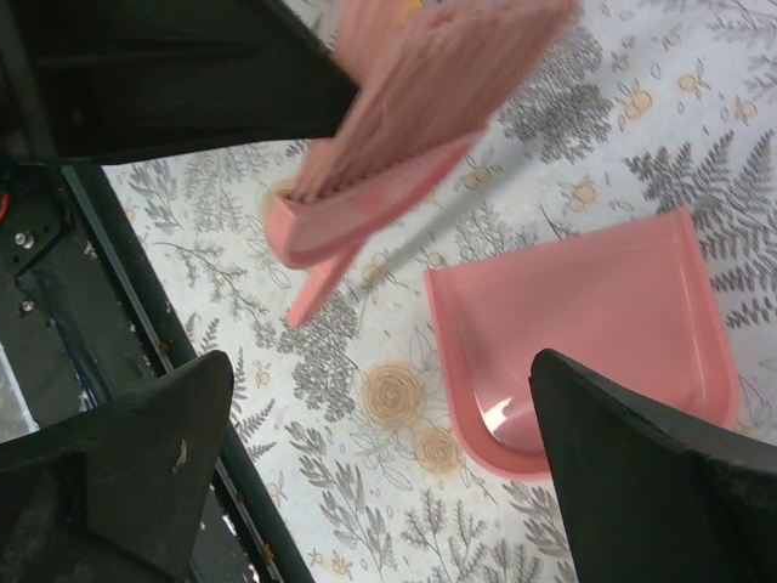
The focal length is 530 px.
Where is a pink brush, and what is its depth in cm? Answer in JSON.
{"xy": [441, 61], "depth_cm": 14.3}
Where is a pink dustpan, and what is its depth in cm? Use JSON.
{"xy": [602, 296], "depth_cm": 28.9}
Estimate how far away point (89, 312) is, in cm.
40.9
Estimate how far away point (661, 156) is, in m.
0.286
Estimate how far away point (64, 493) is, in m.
0.072
